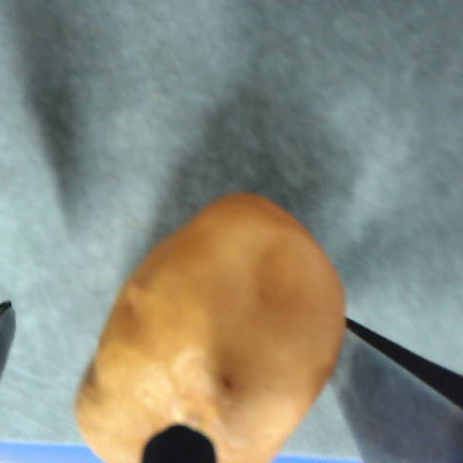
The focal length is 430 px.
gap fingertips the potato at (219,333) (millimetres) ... 42
